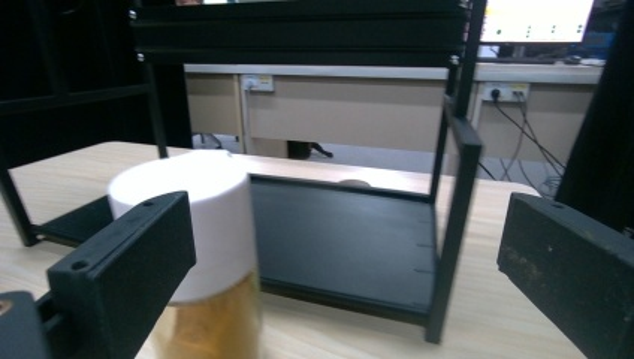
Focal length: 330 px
Please report the distance between the lens and the point at <172, 59>.
A) 33cm
B) 60cm
C) 109cm
D) 197cm
Answer: A) 33cm
Which is farther away in this picture, the point at <542, 20> or the point at <568, 74>?
A) the point at <568, 74>
B) the point at <542, 20>
Answer: B) the point at <542, 20>
Could you estimate how far the point at <284, 328> is from the camera?
A) 38cm
B) 9cm
C) 77cm
D) 19cm
Answer: D) 19cm
Calculate the distance from the point at <82, 78> to the point at <172, 59>.
A) 77cm
B) 128cm
C) 213cm
D) 354cm
Answer: B) 128cm
